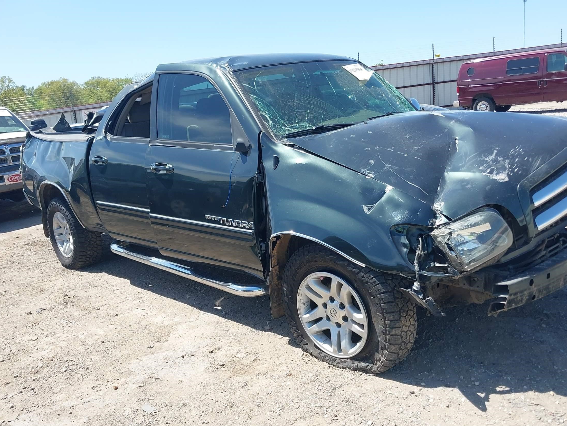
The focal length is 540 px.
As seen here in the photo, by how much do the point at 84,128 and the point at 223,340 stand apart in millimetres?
3176

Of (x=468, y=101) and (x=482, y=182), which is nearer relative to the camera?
(x=482, y=182)

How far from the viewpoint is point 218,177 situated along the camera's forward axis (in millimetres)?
3912

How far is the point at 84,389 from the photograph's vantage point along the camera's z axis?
3.69m

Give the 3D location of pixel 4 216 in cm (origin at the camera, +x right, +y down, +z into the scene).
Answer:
(-513, 7, 1005)

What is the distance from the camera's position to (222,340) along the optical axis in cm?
411

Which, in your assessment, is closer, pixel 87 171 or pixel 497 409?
pixel 497 409

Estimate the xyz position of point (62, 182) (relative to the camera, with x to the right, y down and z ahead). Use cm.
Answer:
(-230, -31, 569)

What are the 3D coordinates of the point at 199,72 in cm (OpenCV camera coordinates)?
(-65, -109, 425)

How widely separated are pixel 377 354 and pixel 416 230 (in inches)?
32.6

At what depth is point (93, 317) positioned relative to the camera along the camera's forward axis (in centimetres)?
487

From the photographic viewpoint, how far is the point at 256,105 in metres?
3.88

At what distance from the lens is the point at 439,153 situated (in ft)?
10.8

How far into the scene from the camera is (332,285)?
11.0 feet

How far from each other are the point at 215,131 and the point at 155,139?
0.70m

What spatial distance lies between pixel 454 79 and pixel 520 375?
21.4 metres

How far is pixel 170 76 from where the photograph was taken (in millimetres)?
4523

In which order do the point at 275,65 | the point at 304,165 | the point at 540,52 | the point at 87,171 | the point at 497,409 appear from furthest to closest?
the point at 540,52 > the point at 87,171 > the point at 275,65 > the point at 304,165 > the point at 497,409

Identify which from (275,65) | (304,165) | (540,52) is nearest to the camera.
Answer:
(304,165)

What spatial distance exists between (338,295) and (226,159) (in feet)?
4.21

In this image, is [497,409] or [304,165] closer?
[497,409]

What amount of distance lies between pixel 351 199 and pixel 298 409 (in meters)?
1.25

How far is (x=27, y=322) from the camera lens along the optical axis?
16.1ft
